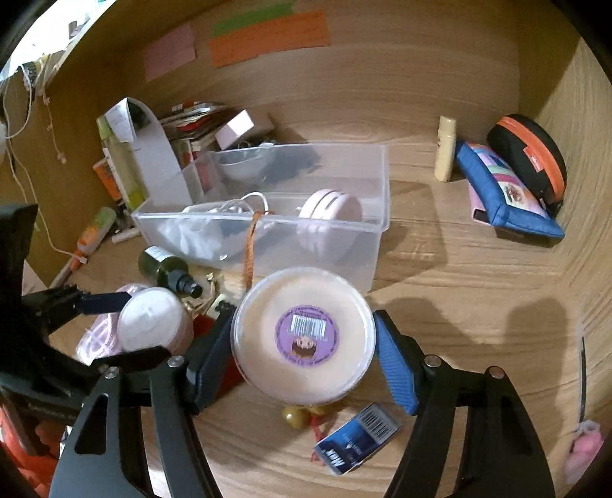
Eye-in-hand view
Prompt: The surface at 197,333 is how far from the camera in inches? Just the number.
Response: 6.8

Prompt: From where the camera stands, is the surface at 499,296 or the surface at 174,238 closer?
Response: surface at 499,296

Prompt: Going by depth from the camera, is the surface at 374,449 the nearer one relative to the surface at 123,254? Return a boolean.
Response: True

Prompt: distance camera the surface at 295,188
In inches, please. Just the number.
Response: 12.7

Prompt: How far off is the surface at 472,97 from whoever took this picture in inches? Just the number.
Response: 9.1

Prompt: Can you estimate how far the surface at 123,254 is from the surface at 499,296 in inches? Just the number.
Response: 19.2

